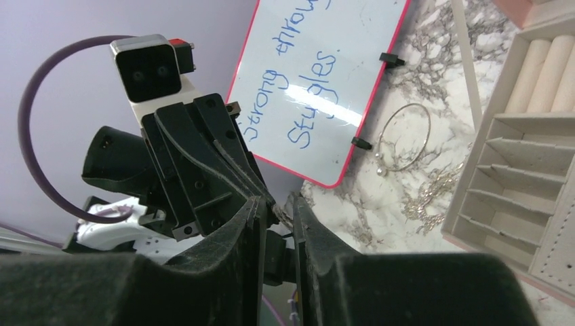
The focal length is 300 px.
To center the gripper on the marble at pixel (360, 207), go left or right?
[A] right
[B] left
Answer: A
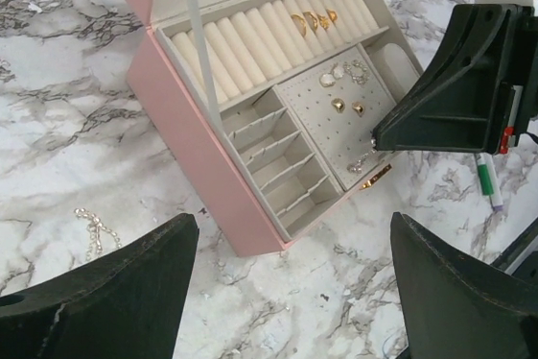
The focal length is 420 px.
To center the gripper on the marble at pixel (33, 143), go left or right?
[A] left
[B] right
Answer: A
